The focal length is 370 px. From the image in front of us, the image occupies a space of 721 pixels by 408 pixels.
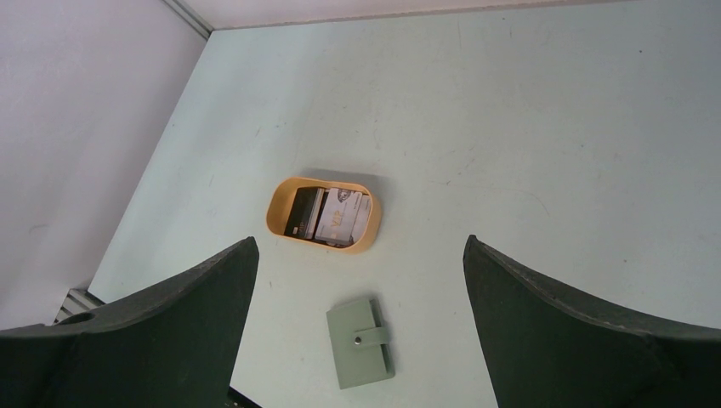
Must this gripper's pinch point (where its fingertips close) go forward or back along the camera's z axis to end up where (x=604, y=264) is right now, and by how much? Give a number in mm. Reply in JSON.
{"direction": "forward", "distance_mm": 265}

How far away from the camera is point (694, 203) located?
39.7 cm

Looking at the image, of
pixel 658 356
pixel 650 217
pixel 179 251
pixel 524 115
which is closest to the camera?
pixel 658 356

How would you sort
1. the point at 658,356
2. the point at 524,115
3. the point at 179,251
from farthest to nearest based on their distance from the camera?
the point at 179,251 → the point at 524,115 → the point at 658,356

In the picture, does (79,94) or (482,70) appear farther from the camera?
(79,94)

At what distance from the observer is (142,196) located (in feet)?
2.785

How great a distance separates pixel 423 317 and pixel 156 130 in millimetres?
845

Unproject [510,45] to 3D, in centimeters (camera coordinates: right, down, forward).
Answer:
(22.7, -24.6, 56.3)

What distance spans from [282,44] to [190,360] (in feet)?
2.731

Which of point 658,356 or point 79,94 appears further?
point 79,94

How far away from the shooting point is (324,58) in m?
0.736

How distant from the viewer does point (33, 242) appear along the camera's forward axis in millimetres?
772

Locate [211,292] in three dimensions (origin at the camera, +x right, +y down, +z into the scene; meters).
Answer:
(-0.043, 0.025, 0.103)

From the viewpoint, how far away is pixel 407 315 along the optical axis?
1.612 feet

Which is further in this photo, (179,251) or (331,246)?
(179,251)

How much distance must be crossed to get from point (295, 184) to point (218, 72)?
0.455 m

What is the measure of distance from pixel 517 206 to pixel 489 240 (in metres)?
0.058

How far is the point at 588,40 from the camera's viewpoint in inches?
20.14

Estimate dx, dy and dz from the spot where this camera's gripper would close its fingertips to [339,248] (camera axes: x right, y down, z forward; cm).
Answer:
(-3.4, 4.9, 39.8)

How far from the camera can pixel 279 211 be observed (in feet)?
2.030

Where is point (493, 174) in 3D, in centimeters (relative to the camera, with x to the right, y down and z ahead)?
(17.9, -4.1, 50.5)

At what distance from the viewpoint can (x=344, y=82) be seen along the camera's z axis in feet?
2.258

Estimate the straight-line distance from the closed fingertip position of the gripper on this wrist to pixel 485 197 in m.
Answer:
0.389

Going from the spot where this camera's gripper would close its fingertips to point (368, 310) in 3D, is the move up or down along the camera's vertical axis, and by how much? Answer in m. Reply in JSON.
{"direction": "down", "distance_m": 0.127}

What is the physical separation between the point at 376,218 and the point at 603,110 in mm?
331

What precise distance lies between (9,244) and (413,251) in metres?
0.823

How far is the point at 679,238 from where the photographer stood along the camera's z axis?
392mm
